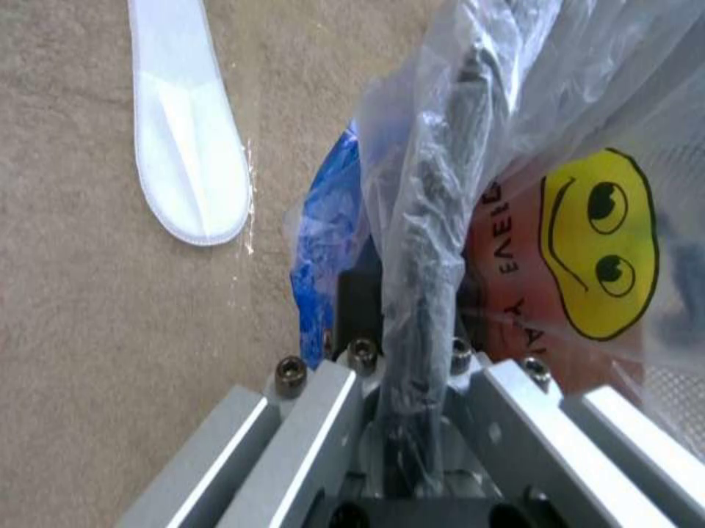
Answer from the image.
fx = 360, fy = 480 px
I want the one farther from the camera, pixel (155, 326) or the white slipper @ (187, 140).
the white slipper @ (187, 140)
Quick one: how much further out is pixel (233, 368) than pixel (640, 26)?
0.221 metres
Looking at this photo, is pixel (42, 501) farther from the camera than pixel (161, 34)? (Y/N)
N
